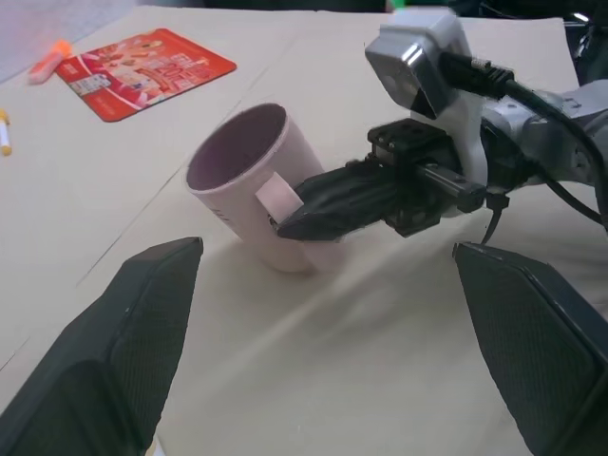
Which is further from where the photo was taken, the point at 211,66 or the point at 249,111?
the point at 211,66

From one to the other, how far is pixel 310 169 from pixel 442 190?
3.33 inches

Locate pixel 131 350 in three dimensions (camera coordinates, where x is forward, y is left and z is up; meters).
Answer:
(0.063, 0.029, -0.020)

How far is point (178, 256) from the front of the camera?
84 millimetres

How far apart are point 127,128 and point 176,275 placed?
504 millimetres

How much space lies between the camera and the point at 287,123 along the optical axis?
8.99 inches

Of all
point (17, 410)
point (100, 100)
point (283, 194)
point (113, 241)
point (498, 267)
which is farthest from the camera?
point (100, 100)

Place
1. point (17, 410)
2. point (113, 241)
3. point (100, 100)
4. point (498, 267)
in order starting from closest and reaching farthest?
point (17, 410) < point (498, 267) < point (113, 241) < point (100, 100)

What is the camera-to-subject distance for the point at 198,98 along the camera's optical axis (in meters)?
0.54

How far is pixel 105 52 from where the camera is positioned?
70.0cm

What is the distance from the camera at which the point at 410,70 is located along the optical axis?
0.17m

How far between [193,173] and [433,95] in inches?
6.50

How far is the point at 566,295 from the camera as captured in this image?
0.07 metres

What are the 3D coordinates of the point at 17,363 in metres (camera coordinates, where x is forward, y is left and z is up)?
(0.298, 0.231, -0.108)

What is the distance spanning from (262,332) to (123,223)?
20.6cm

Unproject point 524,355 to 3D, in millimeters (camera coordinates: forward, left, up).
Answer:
(71, -43, -24)

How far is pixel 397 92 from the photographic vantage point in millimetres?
199

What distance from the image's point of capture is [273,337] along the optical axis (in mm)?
271

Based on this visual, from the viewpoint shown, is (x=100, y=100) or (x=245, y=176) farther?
(x=100, y=100)

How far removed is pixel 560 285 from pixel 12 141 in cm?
67.5

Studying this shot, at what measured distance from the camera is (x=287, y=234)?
209mm

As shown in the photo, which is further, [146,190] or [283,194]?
[146,190]

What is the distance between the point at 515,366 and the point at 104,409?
0.08 metres
